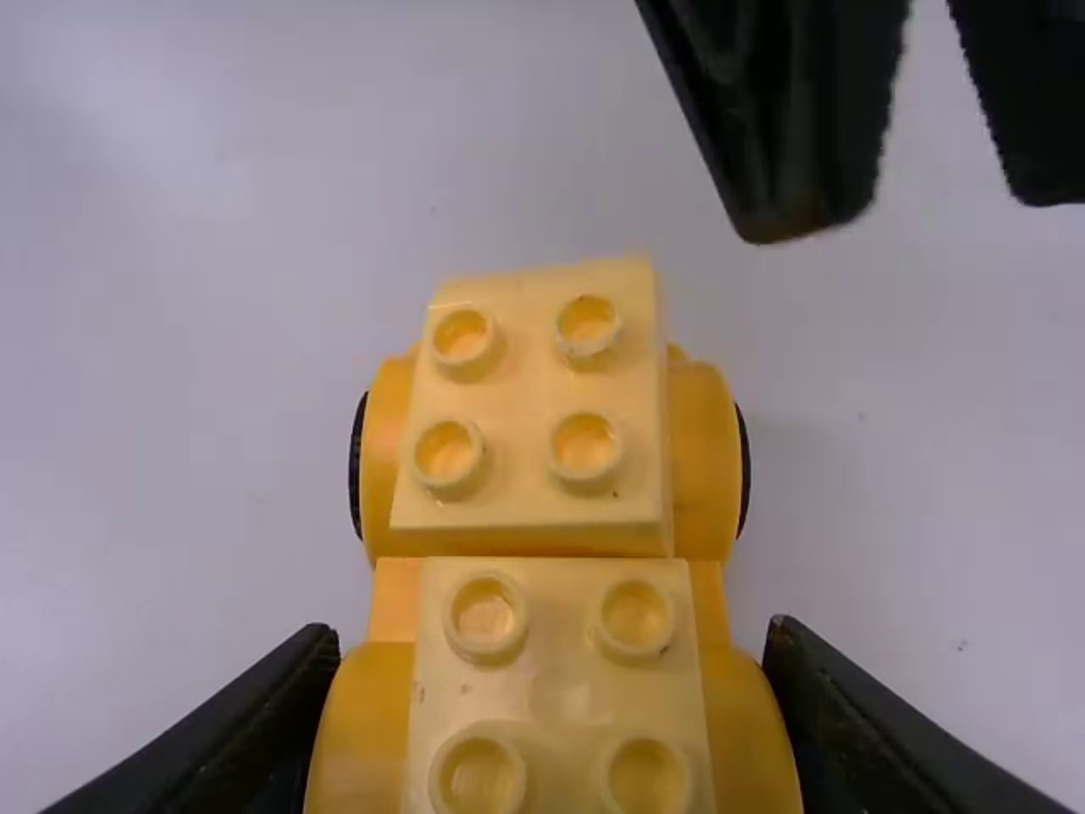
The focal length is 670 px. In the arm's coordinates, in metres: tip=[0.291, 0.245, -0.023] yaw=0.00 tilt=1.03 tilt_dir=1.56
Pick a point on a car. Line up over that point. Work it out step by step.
Car: at (539, 511)
Where the gripper would land: (549, 658)
Gap right in the image ≈ -0.001 m
Gap up in the image ≈ 0.010 m
Image right, in the arm's axes = (cos(yaw), sin(yaw)) = (cos(0.00), sin(0.00)) = (1.000, 0.000)
Image up, in the arm's axes = (-sin(yaw), cos(yaw)) = (0.000, 1.000)
Move = gap right · image right + gap up · image up = -0.001 · (1.000, 0.000) + 0.010 · (0.000, 1.000) = (-0.001, 0.010) m
New position = tip + move = (0.291, 0.245) + (-0.001, 0.010) = (0.290, 0.255) m
Length of the move = √((-0.001)² + 0.010²) = 0.010 m
Lined up already (within 0.02 m)? 0.010 < 0.02, so yes
